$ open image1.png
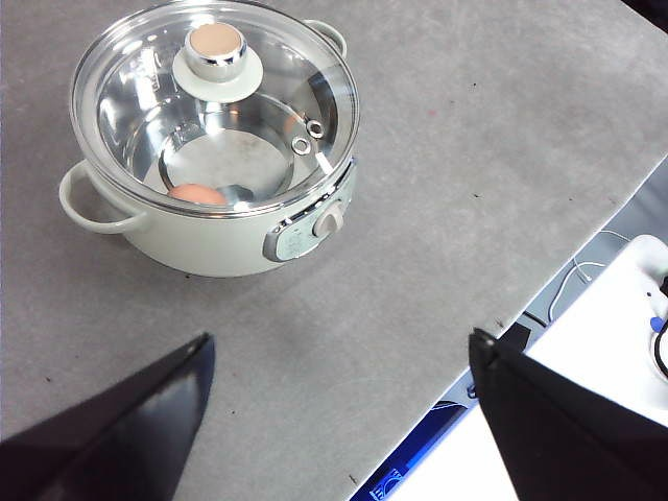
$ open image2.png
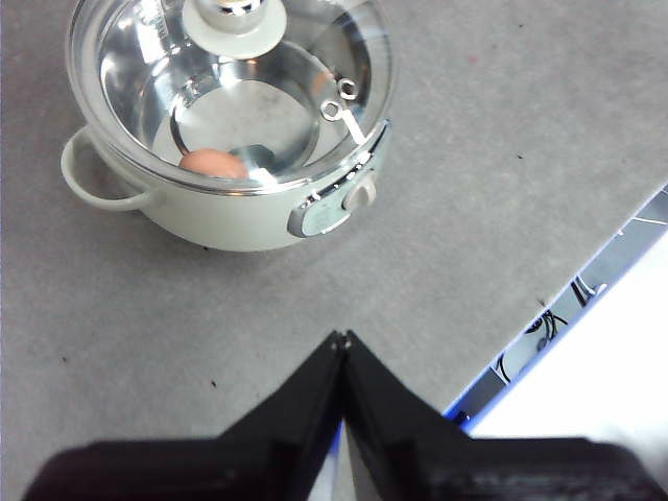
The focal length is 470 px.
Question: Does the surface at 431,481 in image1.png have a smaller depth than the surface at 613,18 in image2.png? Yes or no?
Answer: yes

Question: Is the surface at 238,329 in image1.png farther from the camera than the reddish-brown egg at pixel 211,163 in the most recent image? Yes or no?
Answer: yes

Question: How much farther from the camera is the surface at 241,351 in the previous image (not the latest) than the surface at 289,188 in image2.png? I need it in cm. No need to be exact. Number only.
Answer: 13

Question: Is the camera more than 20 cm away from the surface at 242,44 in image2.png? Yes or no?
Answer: yes

